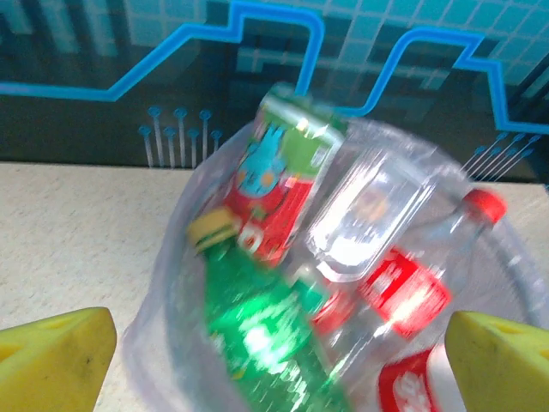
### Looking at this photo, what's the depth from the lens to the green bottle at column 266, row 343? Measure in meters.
Approx. 0.184 m

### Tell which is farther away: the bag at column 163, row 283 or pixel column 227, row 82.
Pixel column 227, row 82

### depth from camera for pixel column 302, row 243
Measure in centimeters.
Approx. 24.1 cm

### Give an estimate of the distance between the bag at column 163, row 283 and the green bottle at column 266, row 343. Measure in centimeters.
Approx. 7.4 cm

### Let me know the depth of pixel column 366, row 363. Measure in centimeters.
Approx. 24.3 cm

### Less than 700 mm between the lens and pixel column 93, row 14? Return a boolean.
True

